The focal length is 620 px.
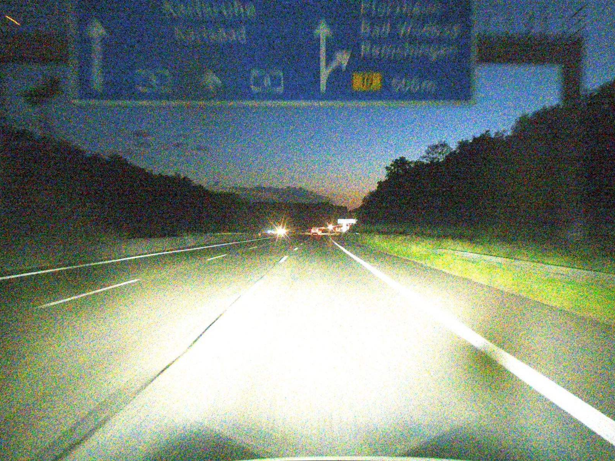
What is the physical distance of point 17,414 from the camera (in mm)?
5146

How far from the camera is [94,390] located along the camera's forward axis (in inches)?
232

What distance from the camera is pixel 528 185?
28683 mm

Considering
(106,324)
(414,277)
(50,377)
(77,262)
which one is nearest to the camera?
(50,377)

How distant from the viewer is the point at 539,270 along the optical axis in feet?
47.9

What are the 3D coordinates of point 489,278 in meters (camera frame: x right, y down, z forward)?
(5.51, 1.38, 18.59)

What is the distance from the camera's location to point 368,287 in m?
17.0

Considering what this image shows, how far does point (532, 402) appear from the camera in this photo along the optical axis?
5621 millimetres

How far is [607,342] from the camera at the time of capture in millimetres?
8796

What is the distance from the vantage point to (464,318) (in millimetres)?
10978

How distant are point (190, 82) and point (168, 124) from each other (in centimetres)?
154

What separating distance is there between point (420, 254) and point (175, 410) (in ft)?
89.9

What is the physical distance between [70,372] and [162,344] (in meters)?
1.63

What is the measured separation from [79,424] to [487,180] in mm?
33533

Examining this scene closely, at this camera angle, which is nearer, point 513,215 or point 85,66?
point 85,66

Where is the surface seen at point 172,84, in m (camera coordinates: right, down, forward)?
(-4.50, -4.65, 20.82)

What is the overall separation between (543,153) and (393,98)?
394 inches

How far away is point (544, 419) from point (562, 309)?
8.03 metres

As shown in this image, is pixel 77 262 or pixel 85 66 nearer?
pixel 85 66

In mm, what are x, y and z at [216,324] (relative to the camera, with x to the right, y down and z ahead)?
(-1419, 1414, 9813)

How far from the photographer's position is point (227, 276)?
20.1m

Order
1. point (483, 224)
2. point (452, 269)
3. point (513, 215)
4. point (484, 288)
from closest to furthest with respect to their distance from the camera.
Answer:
point (484, 288)
point (452, 269)
point (513, 215)
point (483, 224)

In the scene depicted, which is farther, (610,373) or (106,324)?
(106,324)
